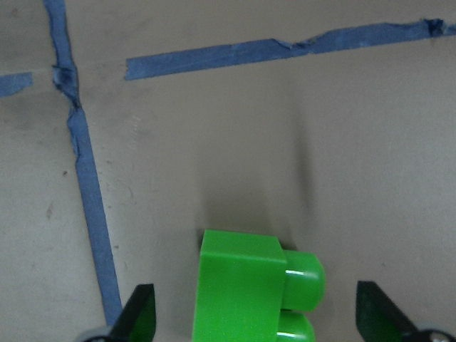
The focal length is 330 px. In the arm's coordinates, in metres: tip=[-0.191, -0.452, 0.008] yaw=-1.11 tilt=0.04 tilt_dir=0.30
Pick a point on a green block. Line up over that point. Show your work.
Green block: at (251, 277)
Where the gripper would land: (253, 290)
Error right in the picture ≈ -0.001 m
Error up in the picture ≈ 0.013 m
Picture right, in the arm's axes = (cos(yaw), sin(yaw)) = (cos(-1.11), sin(-1.11)) = (0.445, -0.896)
Picture up, in the arm's axes = (-sin(yaw), cos(yaw)) = (0.896, 0.445)
Move = error right × picture right + error up × picture up = -0.001 × (0.445, -0.896) + 0.013 × (0.896, 0.445) = (0.011, 0.007) m
Goal = tip + move = (-0.191, -0.452) + (0.011, 0.007) = (-0.180, -0.445) m
Distance to move = √(0.011² + 0.007²) = 0.013 m
Lined up before the move (within 0.02 m)? 0.013 < 0.02, so yes
